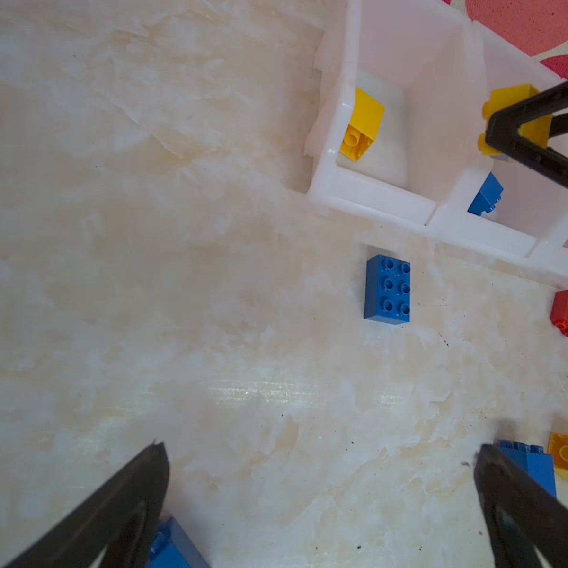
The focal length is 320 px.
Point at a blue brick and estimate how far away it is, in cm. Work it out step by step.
Location: (388, 306)
Endpoints: (386, 323), (390, 257)
Size in the image = √((390 - 386)² + (323 - 257)²) = 66 px
Physical size ≈ 5.1 cm
Distance from the camera = focal length · physical size / size in the image = 320 · 5.1 / 66 = 24.7 cm
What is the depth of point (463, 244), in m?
0.28
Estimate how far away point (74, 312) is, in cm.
18.6
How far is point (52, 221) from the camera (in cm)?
19.3
